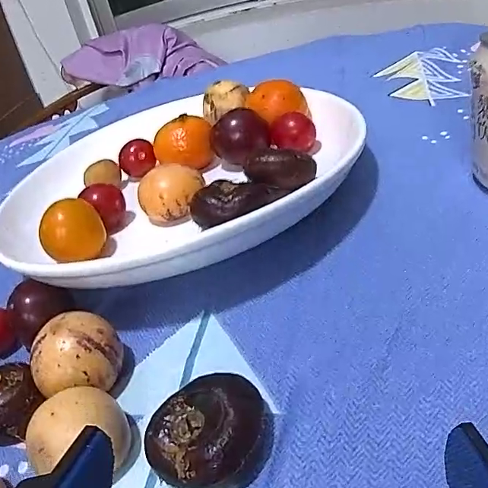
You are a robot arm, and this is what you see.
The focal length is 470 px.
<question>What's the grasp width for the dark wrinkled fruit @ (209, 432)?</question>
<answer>Roughly 0.048 m.</answer>
